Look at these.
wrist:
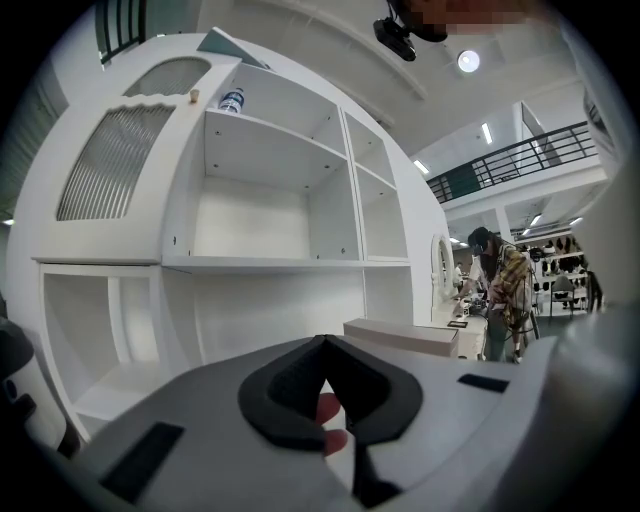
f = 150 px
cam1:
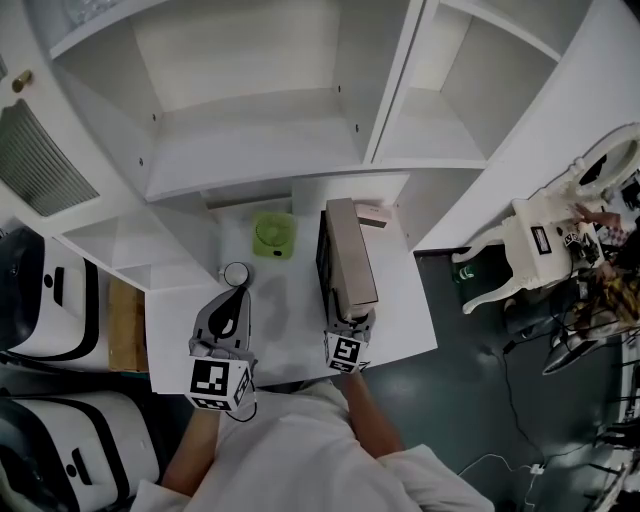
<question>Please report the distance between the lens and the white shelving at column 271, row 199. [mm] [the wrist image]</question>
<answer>497mm</answer>
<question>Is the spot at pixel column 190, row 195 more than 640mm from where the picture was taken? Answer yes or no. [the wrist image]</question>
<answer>No</answer>
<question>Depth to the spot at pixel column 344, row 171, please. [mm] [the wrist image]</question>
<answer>407mm</answer>
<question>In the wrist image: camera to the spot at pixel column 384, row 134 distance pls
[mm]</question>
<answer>1171mm</answer>
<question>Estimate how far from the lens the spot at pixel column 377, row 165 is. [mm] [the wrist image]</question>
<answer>627mm</answer>
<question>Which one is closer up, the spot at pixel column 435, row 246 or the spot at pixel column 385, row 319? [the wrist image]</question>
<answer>The spot at pixel column 385, row 319</answer>
